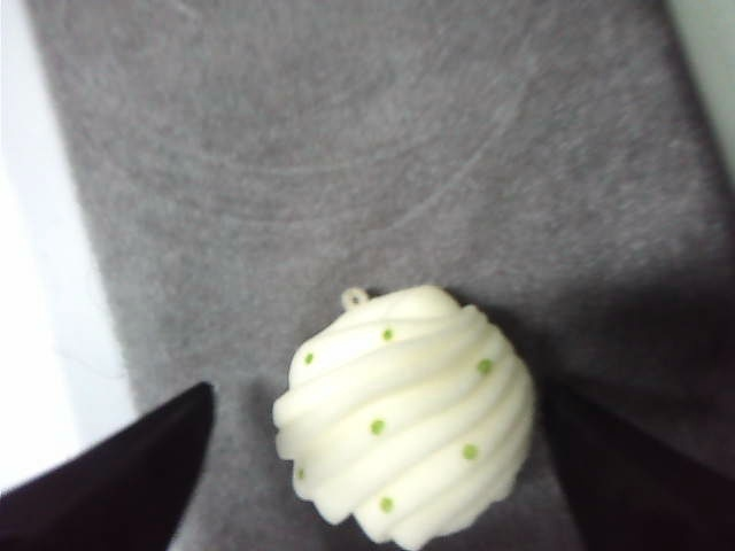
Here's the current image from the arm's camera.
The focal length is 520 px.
The camera sees the spot at (283, 373) at a depth of 133 millimetres.
The actual distance between the spot at (283, 373) and the spot at (295, 470) is close to 29 millimetres.
The depth of the spot at (302, 254) is 134 millimetres.
The actual distance between the spot at (442, 35) and the spot at (659, 39) is close to 53 millimetres.
Of the spot at (295, 470) and the spot at (428, 85), the one farther from the camera is the spot at (428, 85).
